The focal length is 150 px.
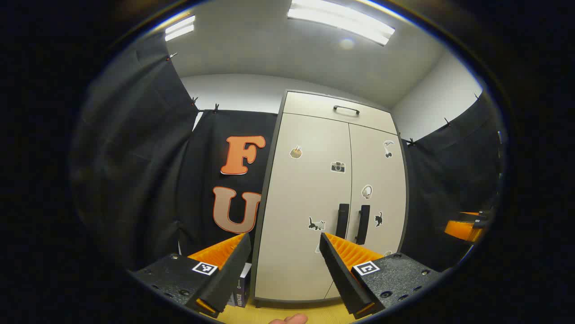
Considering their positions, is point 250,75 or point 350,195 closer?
point 350,195

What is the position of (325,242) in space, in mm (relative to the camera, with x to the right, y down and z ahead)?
(40, 89, 121)

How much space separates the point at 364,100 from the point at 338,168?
2.68 m

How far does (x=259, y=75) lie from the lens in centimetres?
213.8

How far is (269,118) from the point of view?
1.06 meters

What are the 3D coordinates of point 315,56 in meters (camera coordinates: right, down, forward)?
(0.481, -1.980, 1.667)

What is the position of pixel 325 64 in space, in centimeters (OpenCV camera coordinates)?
(66.3, -190.2, 178.8)

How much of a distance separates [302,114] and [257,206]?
62.1 centimetres

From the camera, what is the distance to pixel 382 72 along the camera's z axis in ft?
4.96

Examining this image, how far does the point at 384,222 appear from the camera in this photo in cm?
37.8

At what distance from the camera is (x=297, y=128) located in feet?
1.63

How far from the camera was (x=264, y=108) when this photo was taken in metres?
1.99

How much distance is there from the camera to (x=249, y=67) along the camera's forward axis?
203.8 cm

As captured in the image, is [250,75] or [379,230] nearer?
[379,230]

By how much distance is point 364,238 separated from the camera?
33.4cm

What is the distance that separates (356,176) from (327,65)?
2402 millimetres

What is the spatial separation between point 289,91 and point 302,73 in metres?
2.10

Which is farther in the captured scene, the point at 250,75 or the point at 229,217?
the point at 250,75

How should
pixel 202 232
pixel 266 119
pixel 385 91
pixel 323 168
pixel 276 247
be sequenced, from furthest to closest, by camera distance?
pixel 385 91, pixel 266 119, pixel 202 232, pixel 323 168, pixel 276 247

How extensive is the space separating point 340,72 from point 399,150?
2.32 meters

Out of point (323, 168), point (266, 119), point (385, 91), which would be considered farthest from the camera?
point (385, 91)

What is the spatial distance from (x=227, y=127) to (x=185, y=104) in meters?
0.39

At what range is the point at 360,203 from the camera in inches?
15.92
